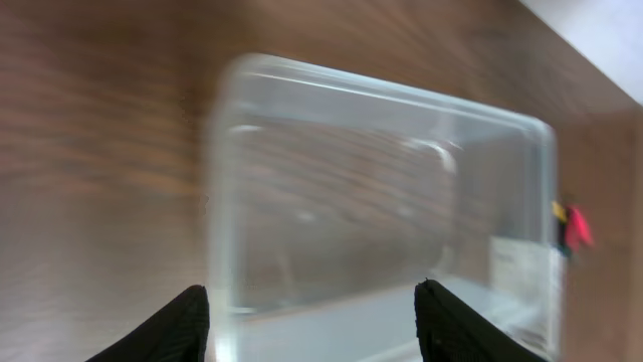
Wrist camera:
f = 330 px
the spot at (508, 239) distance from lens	41 cm.
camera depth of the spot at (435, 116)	38 cm.
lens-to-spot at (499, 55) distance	46 cm.
